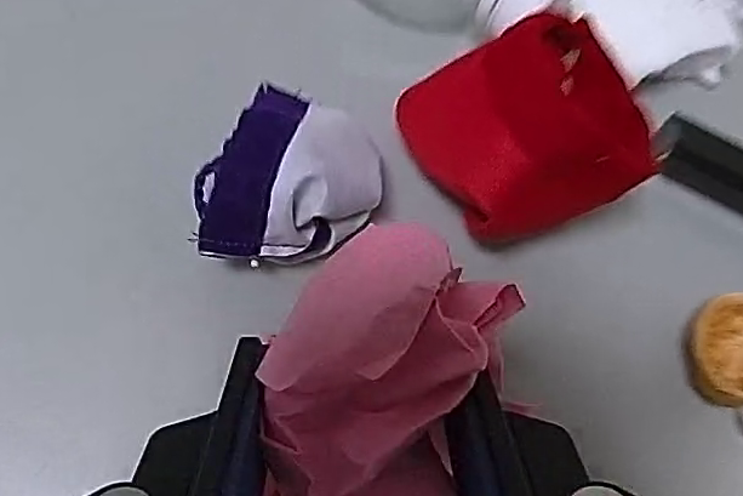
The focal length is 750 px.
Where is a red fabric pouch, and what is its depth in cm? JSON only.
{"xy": [530, 129], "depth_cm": 17.0}
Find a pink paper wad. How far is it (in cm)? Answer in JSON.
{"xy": [388, 336], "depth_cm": 9.8}
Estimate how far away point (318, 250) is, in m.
0.197
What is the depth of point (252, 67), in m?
0.230
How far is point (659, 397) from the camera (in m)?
0.198
